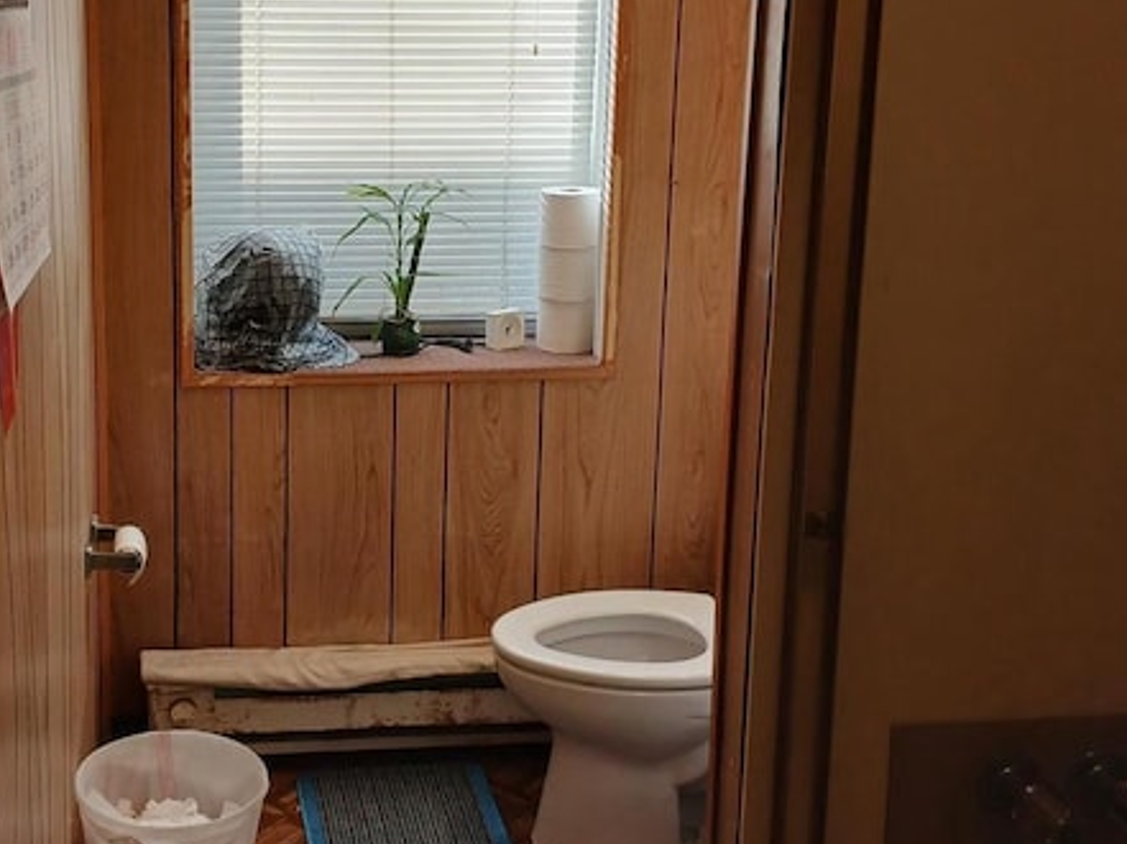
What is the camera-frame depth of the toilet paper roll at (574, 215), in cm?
326.0
